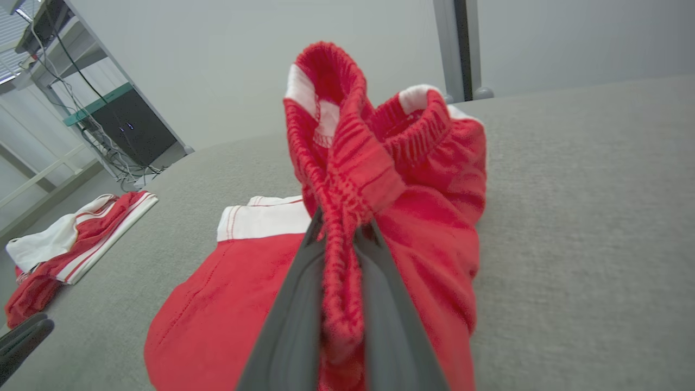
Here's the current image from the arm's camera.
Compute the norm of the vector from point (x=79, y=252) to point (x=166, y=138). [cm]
~174.0 centimeters
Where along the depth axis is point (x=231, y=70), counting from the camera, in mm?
~737 millimeters
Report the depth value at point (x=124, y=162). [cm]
~164.8 centimeters
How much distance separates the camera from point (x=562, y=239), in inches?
~5.7 inches
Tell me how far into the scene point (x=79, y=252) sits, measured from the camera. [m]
~0.334 meters
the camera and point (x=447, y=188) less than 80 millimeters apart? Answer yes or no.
no
